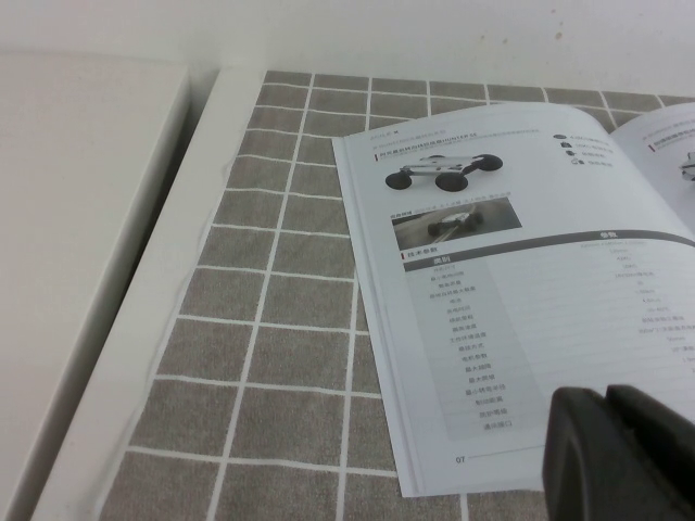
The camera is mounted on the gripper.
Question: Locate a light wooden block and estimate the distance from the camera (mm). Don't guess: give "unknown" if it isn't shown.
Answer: unknown

Question: Estimate the real-world distance between the surface at (72, 45) and the surface at (140, 265). Answer in mm. Roughly is fine.
Answer: They're about 295 mm apart.

Question: Guess how far the white ledge at (88, 217) is from the lens. Answer in mm. Roughly is fine. Don't guess: give "unknown" if it isn't shown.
Answer: The camera is 397 mm from the white ledge at (88, 217).

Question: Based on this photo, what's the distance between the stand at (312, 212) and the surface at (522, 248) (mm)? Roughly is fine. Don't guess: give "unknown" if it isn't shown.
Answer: unknown

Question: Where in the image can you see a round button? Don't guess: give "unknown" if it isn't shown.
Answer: unknown

